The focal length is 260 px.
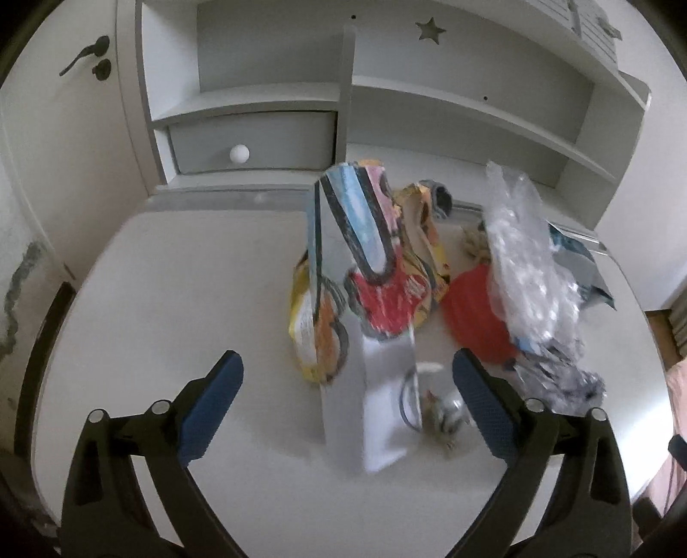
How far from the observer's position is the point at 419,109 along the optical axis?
35.0 centimetres

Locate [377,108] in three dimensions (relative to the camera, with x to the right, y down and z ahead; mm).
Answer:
(52, -271, 354)

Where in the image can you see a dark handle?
[101, 47]

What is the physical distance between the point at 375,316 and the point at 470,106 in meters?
0.285

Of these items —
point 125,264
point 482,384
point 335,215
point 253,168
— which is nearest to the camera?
point 482,384

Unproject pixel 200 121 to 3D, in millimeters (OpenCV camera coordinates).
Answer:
(-180, -197, 249)

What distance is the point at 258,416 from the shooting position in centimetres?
13.7

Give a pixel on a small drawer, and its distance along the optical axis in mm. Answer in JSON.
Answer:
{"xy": [253, 142], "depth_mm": 280}

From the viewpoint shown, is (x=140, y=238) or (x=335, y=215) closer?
(x=335, y=215)

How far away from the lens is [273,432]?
13.2cm

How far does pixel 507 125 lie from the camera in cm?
23.3

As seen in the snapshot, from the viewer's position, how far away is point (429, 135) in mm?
383

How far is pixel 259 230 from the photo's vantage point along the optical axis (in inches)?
9.52

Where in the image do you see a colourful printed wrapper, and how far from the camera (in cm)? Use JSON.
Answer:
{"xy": [365, 266], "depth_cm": 10.7}

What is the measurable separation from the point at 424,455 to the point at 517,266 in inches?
4.71

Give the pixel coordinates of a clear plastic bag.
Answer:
(524, 258)

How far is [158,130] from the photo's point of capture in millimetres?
239

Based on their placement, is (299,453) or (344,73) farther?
(344,73)

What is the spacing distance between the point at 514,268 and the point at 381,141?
0.388m

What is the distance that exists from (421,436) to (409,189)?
0.178 m

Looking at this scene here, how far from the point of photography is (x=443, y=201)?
0.273 metres
